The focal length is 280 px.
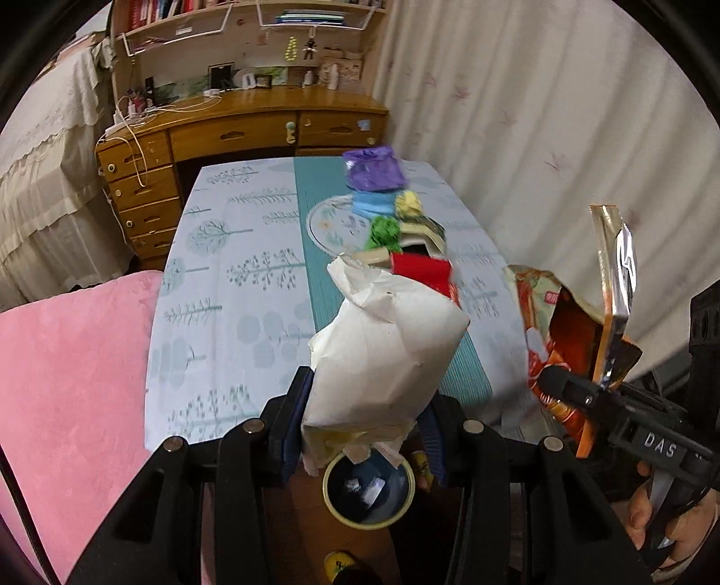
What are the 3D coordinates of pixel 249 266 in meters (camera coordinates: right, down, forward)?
(-0.172, -0.059, 0.413)

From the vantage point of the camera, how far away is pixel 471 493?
0.163ft

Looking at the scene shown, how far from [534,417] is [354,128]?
110.9cm

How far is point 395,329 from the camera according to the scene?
0.08 meters

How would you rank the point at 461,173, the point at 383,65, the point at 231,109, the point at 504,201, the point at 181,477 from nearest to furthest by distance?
the point at 181,477
the point at 504,201
the point at 461,173
the point at 231,109
the point at 383,65

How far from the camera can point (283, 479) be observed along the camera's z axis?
0.07 m

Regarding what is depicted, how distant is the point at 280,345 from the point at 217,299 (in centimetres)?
12.2

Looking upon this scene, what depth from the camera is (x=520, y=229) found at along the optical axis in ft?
1.65

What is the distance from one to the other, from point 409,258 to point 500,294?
22.3cm

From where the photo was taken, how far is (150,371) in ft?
0.94

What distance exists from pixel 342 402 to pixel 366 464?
900 millimetres

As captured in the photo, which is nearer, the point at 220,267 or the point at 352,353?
the point at 352,353

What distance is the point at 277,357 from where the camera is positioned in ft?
1.11

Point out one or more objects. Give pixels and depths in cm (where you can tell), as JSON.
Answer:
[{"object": "red packet", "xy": [420, 269], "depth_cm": 37.0}, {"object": "crumpled white paper wad", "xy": [386, 351], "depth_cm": 8.0}, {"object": "table", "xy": [234, 279], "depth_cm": 39.5}, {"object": "curtain", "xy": [540, 134], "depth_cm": 37.2}, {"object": "round bin", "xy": [368, 492], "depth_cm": 77.0}, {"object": "pink cushion", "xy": [67, 383]}]

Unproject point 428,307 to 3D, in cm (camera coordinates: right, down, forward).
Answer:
(2.1, 0.1, 8.1)

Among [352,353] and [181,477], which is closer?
[181,477]

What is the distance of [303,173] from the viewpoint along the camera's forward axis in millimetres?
601

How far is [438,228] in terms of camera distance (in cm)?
48.8
